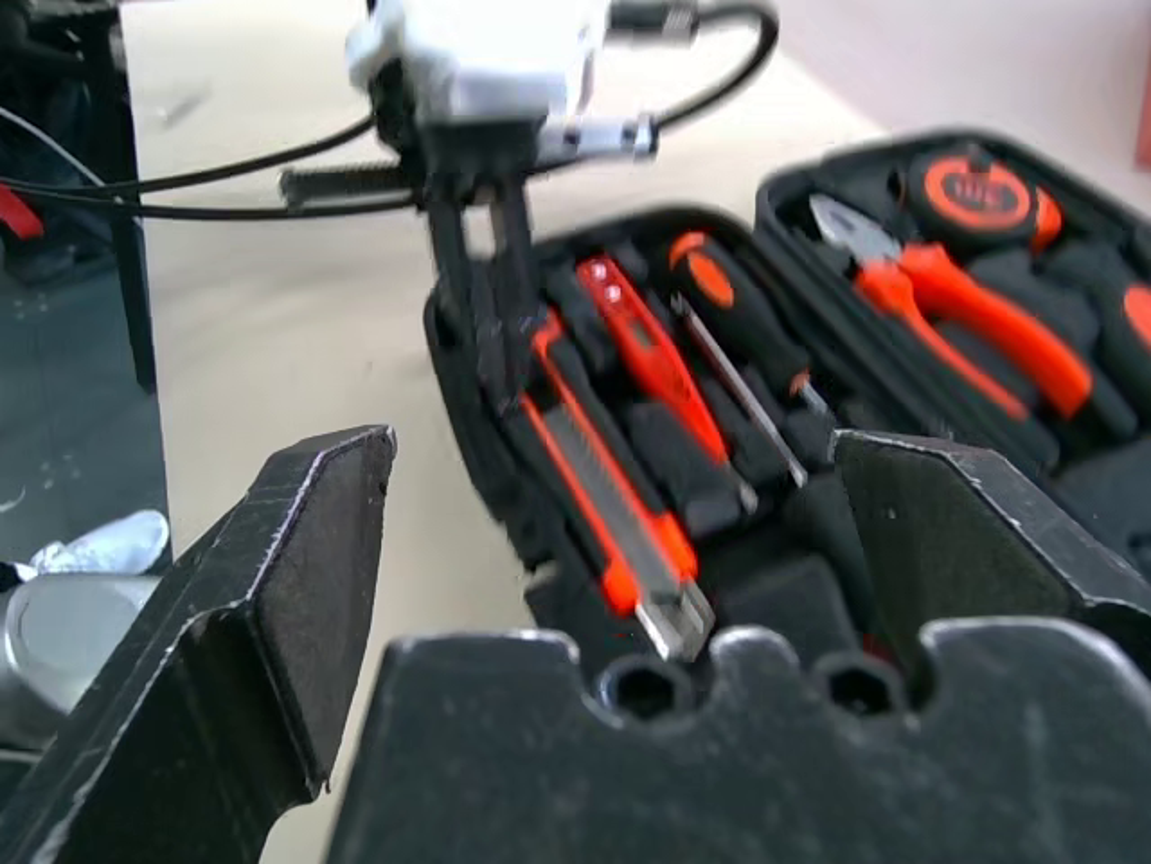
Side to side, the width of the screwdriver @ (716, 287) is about 2 centimeters.
